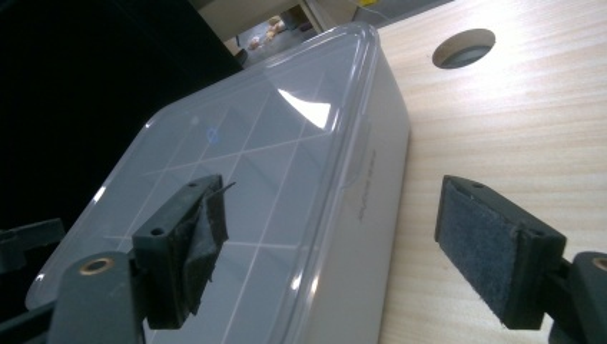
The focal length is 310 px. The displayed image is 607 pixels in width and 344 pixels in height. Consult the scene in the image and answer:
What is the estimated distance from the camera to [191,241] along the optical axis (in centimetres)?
7.4

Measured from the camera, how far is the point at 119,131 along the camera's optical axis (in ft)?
2.201

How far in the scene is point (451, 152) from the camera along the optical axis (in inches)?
9.51

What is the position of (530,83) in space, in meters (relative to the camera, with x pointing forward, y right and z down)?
(0.237, 0.175, -0.067)

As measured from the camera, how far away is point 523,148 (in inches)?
8.35

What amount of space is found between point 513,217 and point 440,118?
21.7 centimetres

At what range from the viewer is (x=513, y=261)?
67 mm

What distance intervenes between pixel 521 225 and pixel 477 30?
306 mm

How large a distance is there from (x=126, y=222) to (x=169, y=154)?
0.085 meters

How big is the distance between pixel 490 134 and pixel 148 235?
24.4 centimetres

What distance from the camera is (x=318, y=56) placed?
0.272m

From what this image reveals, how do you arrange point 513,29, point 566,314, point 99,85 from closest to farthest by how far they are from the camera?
point 566,314
point 513,29
point 99,85

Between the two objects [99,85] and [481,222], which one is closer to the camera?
[481,222]

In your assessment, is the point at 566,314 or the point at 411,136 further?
the point at 411,136

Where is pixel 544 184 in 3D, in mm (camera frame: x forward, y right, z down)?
(192, 150, 8)

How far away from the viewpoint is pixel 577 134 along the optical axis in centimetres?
19.8

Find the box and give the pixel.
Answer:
[272, 165]

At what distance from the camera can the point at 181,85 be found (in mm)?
761
